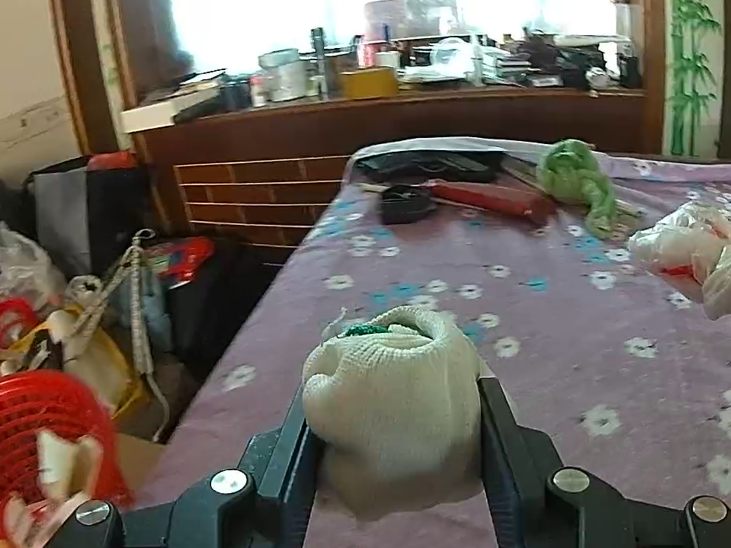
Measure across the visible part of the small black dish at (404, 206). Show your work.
Actual size: about 6.6 cm
Opposite edges: (378, 206), (435, 202)
Size in the image = sqrt((435 - 378)^2 + (206 - 202)^2) = 57 px
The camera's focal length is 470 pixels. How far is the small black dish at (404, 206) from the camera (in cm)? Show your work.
Distance = focal length * actual size / size in the image = 470 * 6.6 / 57 = 54.4 cm
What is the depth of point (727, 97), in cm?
83.2
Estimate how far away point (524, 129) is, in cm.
83.1
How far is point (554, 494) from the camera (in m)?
0.074
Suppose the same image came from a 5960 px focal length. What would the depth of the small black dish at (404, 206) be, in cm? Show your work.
Distance = focal length * actual size / size in the image = 5960 * 6.6 / 57 = 690.1 cm
